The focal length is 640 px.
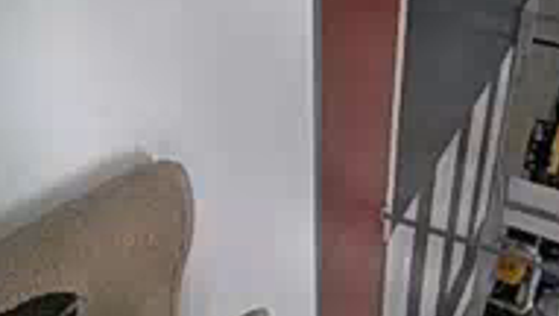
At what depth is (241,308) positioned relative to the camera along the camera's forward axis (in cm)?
54.6

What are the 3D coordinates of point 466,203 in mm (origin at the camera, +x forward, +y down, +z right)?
(5700, 414, 1718)

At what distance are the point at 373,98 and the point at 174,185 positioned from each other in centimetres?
282.4

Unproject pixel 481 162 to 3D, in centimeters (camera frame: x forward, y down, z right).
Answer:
(578.7, 4.1, 188.9)

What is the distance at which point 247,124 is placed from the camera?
1.554 ft

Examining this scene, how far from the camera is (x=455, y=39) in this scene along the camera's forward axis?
4096 millimetres

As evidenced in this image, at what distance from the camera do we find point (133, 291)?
370 millimetres

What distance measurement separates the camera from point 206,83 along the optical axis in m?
0.413

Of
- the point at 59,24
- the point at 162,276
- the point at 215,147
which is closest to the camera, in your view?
the point at 59,24

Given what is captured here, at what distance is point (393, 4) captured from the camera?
3.027 metres

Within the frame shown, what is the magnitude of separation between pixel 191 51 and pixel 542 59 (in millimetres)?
7942

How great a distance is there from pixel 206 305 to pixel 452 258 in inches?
222.43

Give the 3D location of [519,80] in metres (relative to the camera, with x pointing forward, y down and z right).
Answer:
(6.406, -0.810, 2.513)

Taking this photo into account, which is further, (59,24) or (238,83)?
(238,83)

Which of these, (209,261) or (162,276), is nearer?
(162,276)

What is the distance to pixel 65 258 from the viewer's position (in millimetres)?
322

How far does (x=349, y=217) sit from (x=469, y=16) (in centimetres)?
186.2

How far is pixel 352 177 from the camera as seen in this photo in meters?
3.183

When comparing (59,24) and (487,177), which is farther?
(487,177)

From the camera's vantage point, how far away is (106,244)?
343 mm

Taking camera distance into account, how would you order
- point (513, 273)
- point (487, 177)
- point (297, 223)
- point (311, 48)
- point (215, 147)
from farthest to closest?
point (513, 273) → point (487, 177) → point (297, 223) → point (311, 48) → point (215, 147)

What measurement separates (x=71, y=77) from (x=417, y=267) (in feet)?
15.286

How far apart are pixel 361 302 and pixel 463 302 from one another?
12.432ft
